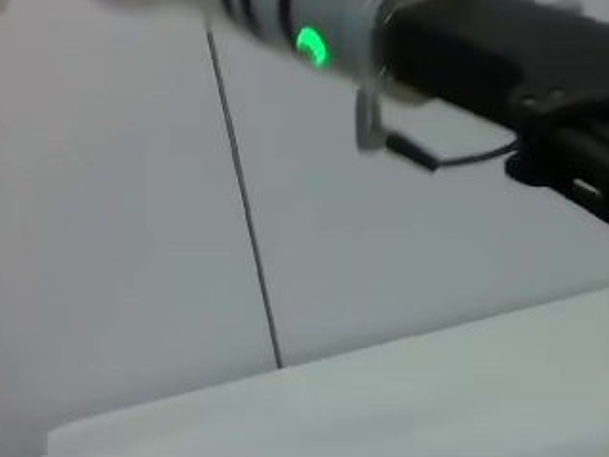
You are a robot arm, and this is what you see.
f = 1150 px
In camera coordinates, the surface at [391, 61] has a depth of 41.5 cm.
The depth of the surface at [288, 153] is 92.5 cm.
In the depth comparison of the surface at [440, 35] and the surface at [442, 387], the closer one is the surface at [440, 35].
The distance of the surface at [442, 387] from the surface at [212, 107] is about 28.5 cm.
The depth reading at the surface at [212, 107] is 90.7 cm.
